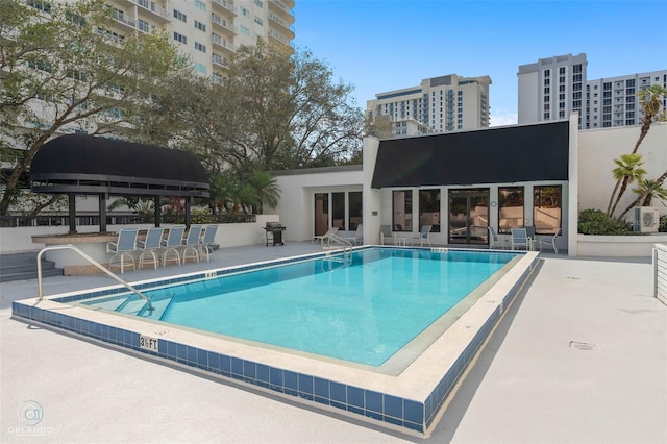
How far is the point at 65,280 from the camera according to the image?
9.62 metres

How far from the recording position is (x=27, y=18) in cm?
1323

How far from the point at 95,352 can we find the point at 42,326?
177 centimetres

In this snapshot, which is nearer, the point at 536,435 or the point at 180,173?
the point at 536,435

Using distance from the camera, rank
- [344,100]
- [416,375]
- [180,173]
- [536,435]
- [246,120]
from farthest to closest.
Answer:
1. [344,100]
2. [246,120]
3. [180,173]
4. [416,375]
5. [536,435]

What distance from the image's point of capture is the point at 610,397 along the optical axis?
3.41 metres

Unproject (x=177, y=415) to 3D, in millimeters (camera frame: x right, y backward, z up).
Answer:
(-1203, -3150, -1493)

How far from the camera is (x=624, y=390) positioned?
3.55m

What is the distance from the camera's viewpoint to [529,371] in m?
3.98

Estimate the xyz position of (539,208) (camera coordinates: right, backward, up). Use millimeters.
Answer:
(8121, -16094, 514)

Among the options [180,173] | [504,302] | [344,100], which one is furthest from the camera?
[344,100]

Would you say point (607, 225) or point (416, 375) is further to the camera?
point (607, 225)

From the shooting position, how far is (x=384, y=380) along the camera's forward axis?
10.9 ft

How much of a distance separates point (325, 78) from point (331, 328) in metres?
23.8

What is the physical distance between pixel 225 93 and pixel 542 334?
788 inches

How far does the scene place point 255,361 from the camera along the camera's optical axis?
374 centimetres

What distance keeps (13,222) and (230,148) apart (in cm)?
1266

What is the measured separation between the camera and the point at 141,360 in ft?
14.4

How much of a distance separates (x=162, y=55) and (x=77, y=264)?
10.3 metres

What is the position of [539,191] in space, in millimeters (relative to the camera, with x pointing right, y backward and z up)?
(8145, -16141, 1217)

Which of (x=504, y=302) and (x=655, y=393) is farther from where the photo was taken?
(x=504, y=302)

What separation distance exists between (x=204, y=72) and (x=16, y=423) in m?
49.3

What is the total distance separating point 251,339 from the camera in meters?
5.45
